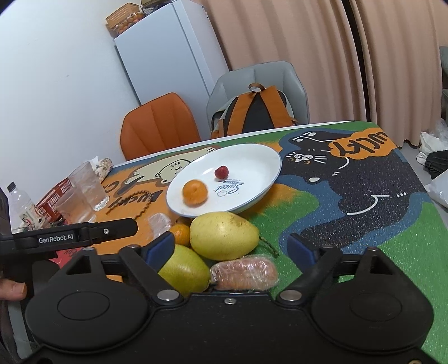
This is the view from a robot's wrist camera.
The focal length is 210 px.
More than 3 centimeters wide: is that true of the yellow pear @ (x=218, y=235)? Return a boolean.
true

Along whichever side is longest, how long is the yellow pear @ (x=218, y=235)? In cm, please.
8 centimeters end to end.

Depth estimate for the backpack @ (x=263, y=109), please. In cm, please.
I'd say 76 centimeters.

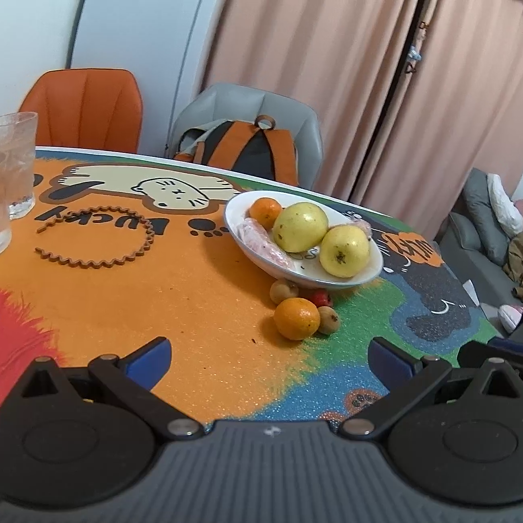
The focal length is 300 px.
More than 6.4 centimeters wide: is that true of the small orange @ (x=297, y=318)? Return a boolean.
false

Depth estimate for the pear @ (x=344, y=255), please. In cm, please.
I'd say 32 centimeters.

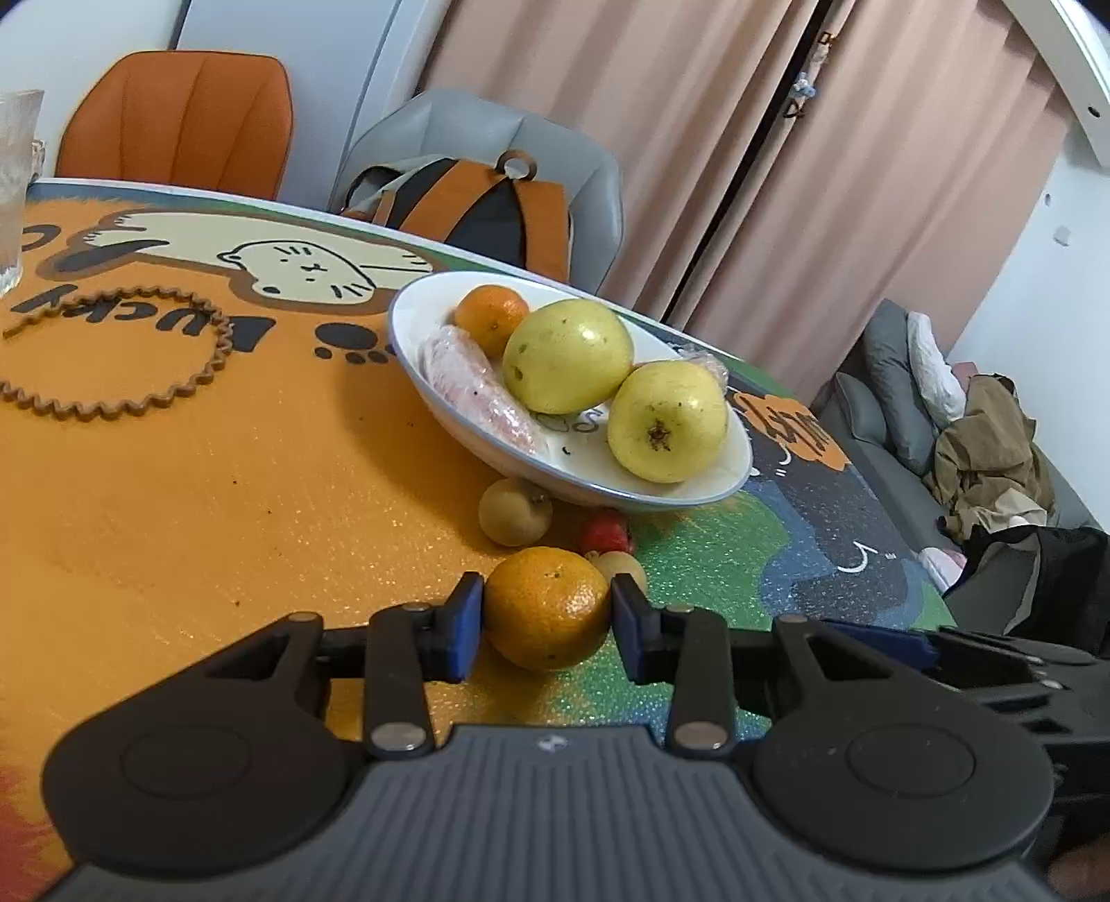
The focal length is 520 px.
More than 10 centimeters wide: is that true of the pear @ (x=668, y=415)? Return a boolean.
false

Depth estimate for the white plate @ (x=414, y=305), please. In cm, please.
I'd say 25 centimeters.

